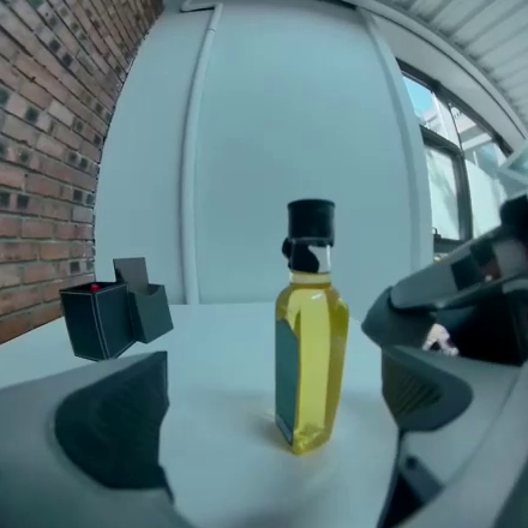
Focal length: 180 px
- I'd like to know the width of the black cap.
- 28 mm
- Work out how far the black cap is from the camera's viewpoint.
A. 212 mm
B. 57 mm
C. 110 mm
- C
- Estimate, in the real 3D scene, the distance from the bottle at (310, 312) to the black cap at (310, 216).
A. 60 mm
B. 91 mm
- A
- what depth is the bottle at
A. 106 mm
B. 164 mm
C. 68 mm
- A
